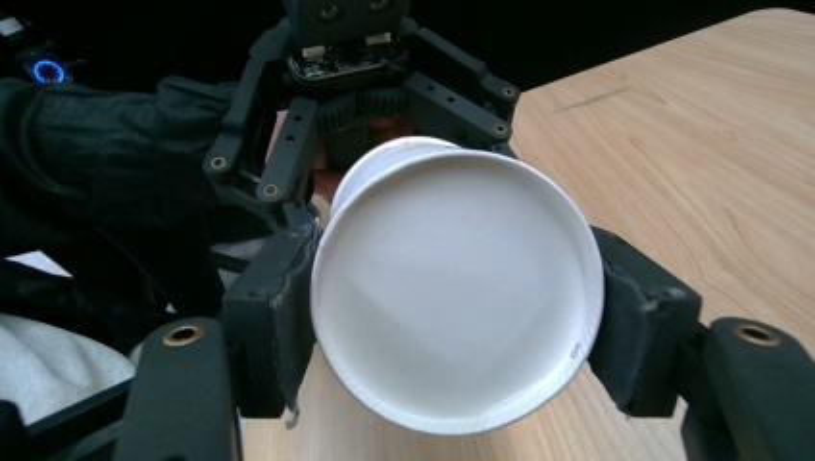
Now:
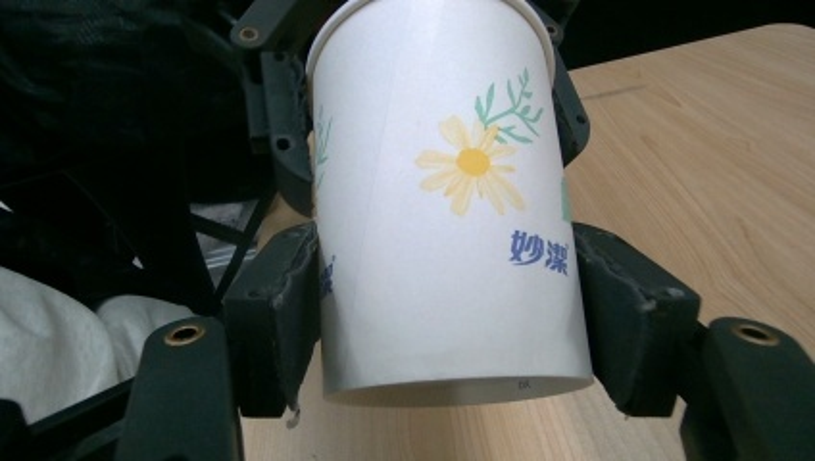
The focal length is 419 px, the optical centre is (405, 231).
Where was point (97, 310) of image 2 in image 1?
[129, 355]
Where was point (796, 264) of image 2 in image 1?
[785, 248]
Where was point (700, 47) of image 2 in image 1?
[683, 42]
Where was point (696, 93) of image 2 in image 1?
[681, 88]
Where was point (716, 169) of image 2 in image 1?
[702, 163]
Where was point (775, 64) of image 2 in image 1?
[758, 50]
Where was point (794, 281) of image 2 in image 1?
[784, 266]
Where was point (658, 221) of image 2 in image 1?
[647, 220]
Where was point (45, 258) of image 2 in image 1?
[82, 312]
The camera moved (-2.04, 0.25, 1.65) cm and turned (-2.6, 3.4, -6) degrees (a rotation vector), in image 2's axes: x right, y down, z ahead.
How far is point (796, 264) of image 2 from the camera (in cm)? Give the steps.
Match in image 1: (785, 248)
Lens distortion: small
With the camera's turn undone = (785, 248) rotated by (2.6, -3.4, 6) degrees = (738, 265)
Parallax in x = 738 − 796 = -58 px
Pixels from centre = 738 − 405 = 333 px
Depth = (focal length × move right − pixels from centre × move ahead) ÷ parallax = (419 × (-2.04) − 333 × 1.65) ÷ (-58) = (-854.76 − 549.45) ÷ (-58) = -1404.21 ÷ (-58) = 24.2 cm
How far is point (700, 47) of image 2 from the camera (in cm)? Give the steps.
Match in image 1: (683, 42)
Lens distortion: small
With the camera's turn undone = (683, 42) rotated by (2.6, -3.4, 6) degrees = (672, 55)
Parallax in x = 672 − 700 = -28 px
Pixels from centre = 672 − 405 = 267 px
Depth = (focal length × move right − pixels from centre × move ahead) ÷ parallax = (419 × (-2.04) − 267 × 1.65) ÷ (-28) = (-854.76 − 440.55) ÷ (-28) = -1295.31 ÷ (-28) = 46.3 cm
